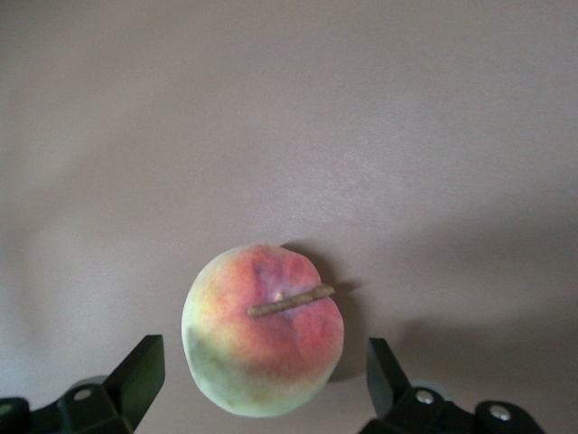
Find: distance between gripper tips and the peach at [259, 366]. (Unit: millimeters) 19 millimeters
